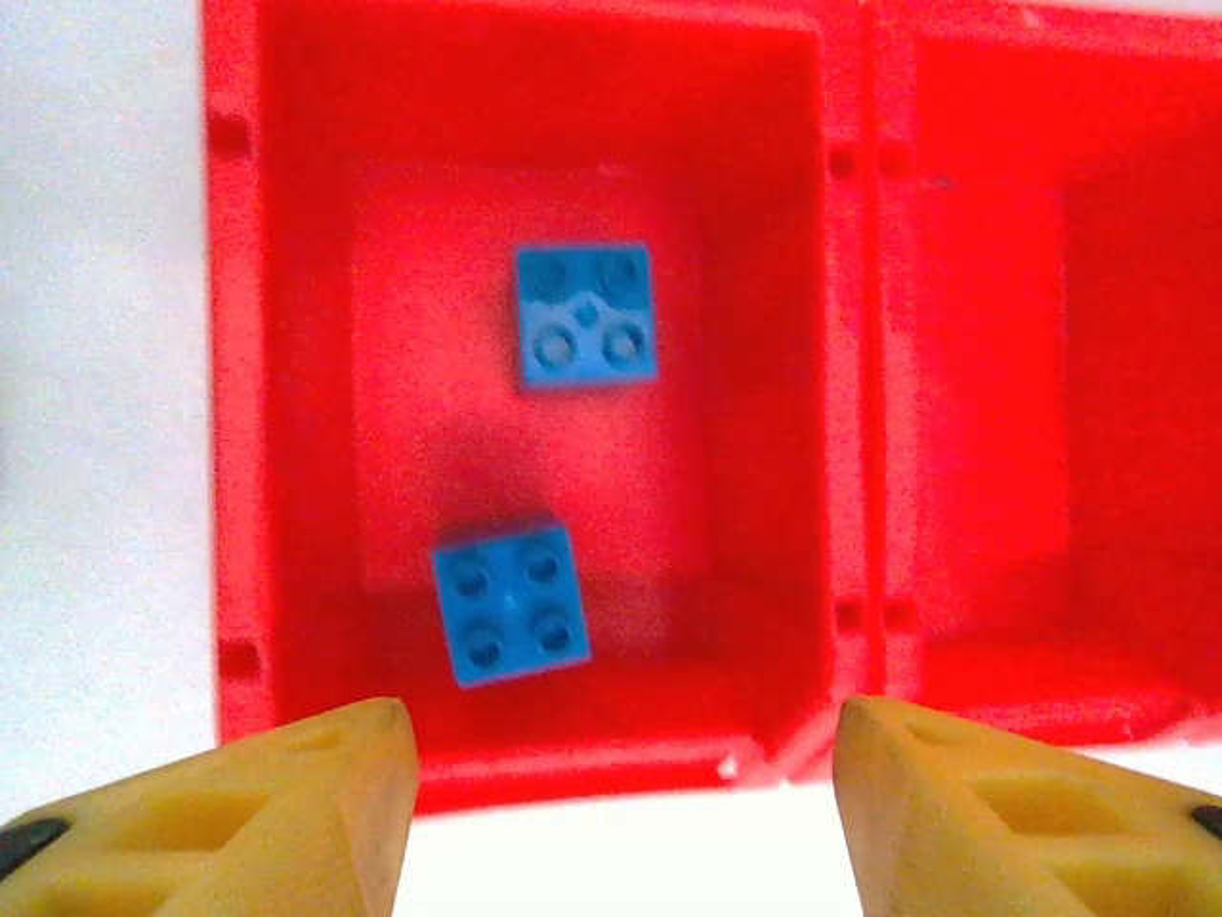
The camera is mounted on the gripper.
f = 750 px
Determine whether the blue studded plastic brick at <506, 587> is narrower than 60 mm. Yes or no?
Yes
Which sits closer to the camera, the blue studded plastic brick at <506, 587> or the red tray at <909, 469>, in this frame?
The red tray
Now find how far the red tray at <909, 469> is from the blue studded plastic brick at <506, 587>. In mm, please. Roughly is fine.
About 91 mm
